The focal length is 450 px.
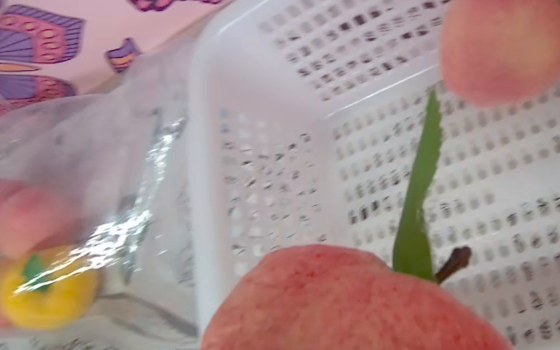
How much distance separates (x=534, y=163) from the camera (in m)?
0.254

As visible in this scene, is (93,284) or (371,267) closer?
(371,267)

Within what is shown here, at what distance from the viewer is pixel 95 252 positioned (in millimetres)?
466

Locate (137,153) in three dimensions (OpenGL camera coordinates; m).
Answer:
(-0.136, 0.019, -0.481)

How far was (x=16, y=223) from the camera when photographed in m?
0.461

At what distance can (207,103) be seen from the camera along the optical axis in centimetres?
29.0

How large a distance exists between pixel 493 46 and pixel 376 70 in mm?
109

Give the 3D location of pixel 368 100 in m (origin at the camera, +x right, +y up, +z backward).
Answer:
(0.068, 0.052, -0.331)

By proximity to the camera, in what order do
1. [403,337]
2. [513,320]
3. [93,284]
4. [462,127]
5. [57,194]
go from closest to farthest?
[403,337] < [513,320] < [462,127] < [93,284] < [57,194]

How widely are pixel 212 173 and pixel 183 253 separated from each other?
166 mm

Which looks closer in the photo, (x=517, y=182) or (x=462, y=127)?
(x=517, y=182)

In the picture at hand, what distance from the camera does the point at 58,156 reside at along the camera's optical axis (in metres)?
0.545

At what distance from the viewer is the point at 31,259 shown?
42.0cm

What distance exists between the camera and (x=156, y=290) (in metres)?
0.428

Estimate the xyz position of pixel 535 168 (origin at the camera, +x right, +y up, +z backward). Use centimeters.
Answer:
(15.7, 0.4, -25.2)

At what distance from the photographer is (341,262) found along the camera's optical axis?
0.089 metres

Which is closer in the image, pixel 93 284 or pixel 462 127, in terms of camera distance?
pixel 462 127

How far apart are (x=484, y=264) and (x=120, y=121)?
1.294 feet

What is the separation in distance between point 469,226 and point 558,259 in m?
0.055

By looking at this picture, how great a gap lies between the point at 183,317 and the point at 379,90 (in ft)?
0.801

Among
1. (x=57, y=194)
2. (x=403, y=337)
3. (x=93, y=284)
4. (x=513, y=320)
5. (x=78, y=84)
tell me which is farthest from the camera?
(x=78, y=84)

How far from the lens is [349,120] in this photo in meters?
0.339

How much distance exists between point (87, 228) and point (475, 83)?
1.303 feet
